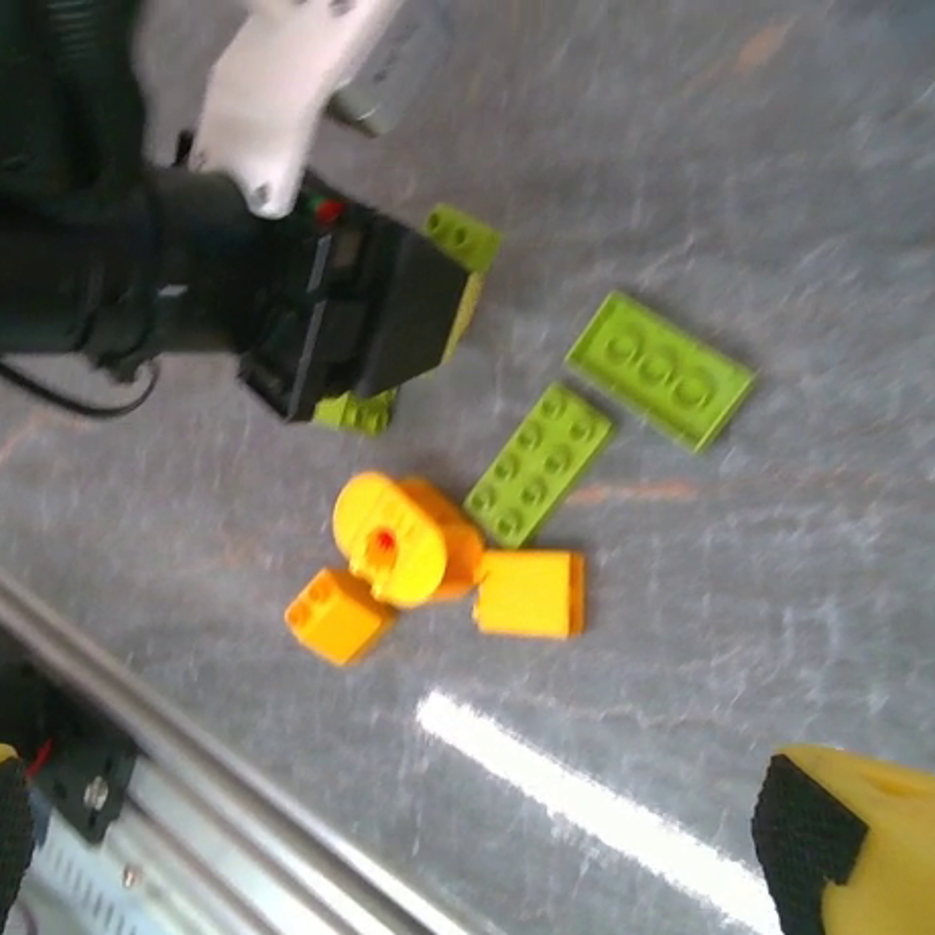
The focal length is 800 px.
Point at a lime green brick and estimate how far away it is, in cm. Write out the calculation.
Position in the image: (564, 435)
Edges: (488, 533), (587, 404)
Size in pixels = √((587 - 488)² + (533 - 404)²) = 163 px
Physical size ≈ 6.5 cm
Distance = focal length × physical size / size in pixels = 800 × 6.5 / 163 = 31.9 cm
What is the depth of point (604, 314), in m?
0.31
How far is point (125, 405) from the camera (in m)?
0.48
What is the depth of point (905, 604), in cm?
25.1
